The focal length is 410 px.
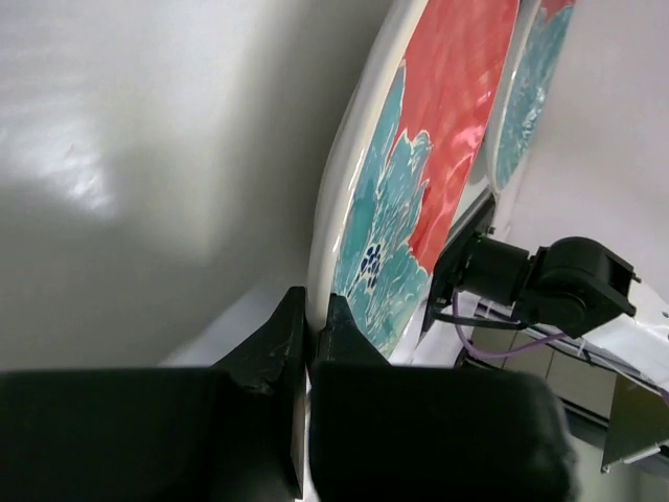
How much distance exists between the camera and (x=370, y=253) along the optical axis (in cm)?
18.5

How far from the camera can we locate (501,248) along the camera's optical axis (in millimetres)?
419

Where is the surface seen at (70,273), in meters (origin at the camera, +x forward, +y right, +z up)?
(0.092, -0.060, -0.004)

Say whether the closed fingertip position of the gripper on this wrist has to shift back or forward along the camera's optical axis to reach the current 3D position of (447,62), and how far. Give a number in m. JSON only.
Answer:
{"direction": "forward", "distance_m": 0.034}

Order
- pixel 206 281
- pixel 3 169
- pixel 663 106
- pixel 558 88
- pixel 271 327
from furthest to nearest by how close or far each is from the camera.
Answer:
pixel 558 88 → pixel 663 106 → pixel 206 281 → pixel 271 327 → pixel 3 169

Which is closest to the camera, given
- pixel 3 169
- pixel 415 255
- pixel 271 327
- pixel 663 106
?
pixel 3 169

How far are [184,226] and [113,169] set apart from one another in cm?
2.7

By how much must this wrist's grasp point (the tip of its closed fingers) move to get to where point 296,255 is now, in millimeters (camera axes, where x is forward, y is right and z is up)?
(23, -10, 16)

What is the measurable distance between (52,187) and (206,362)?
0.268 ft

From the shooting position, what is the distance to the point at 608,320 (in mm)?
357

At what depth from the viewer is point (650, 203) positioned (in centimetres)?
58.1

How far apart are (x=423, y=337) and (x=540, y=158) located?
38.1 centimetres

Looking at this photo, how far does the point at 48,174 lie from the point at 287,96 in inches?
3.00

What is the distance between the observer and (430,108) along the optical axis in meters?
0.19

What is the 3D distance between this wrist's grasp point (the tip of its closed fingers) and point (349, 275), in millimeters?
25

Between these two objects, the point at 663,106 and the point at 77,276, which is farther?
the point at 663,106

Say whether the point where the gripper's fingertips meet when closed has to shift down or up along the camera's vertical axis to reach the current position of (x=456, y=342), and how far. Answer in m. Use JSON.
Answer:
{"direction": "down", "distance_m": 0.135}

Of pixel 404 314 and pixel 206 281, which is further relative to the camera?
pixel 404 314

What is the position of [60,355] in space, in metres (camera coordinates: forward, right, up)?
(0.096, -0.065, -0.024)

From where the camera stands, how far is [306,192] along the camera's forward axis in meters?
0.16

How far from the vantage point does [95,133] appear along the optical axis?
8.6 centimetres

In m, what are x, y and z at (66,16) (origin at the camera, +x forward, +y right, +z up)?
(0.075, -0.049, 0.044)

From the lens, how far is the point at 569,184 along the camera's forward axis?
2.078 feet

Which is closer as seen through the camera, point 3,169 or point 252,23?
point 3,169

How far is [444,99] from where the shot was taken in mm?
200

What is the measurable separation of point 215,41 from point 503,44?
0.18m

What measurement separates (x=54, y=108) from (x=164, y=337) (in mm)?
70
